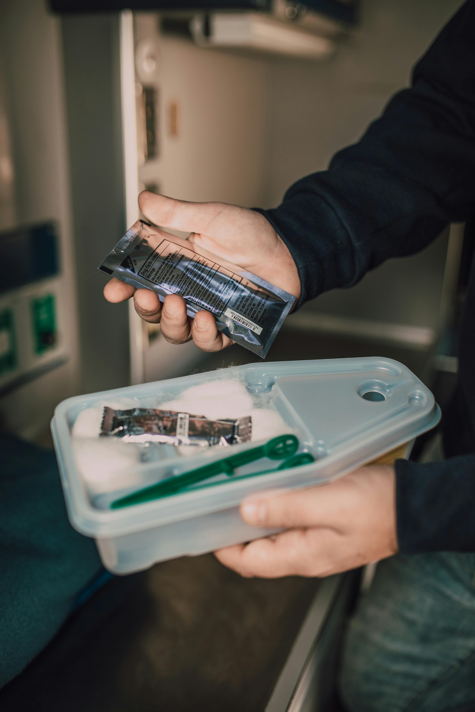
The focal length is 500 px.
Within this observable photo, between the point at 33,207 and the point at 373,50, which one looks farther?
the point at 373,50

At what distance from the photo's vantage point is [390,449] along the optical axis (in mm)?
424

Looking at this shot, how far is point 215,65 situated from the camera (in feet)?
4.06

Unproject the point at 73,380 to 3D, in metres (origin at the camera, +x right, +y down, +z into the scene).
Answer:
(-0.42, 0.06, 1.30)

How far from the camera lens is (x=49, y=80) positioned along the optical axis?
119cm

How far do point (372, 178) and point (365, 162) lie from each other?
0.10 ft

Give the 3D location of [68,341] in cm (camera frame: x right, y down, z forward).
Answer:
(-45, -4, 134)

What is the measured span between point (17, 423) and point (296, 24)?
3.83 feet

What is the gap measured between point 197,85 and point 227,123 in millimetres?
132

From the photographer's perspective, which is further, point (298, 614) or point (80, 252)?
point (80, 252)

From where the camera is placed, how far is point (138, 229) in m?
0.46

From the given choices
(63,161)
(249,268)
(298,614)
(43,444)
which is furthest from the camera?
(63,161)

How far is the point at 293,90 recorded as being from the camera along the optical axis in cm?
153

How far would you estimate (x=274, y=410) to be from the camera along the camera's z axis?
42cm

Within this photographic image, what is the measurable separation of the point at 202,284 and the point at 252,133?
38.8 inches

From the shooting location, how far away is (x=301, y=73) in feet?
5.13

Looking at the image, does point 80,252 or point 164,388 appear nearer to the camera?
point 164,388

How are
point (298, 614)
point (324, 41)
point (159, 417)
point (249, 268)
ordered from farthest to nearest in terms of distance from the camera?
point (324, 41), point (298, 614), point (249, 268), point (159, 417)

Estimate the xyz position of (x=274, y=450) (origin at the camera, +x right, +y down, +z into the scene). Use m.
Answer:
(0.03, 0.07, 0.38)

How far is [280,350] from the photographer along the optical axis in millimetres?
494

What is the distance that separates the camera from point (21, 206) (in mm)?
1186

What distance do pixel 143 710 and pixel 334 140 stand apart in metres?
1.50

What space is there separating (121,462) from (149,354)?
0.81 feet
